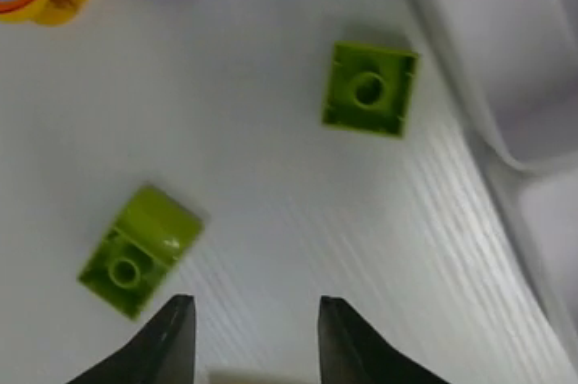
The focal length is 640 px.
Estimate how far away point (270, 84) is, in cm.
25.9
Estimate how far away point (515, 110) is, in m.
0.242
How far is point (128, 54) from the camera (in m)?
0.266
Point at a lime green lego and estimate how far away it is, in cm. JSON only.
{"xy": [154, 231], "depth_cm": 26.4}
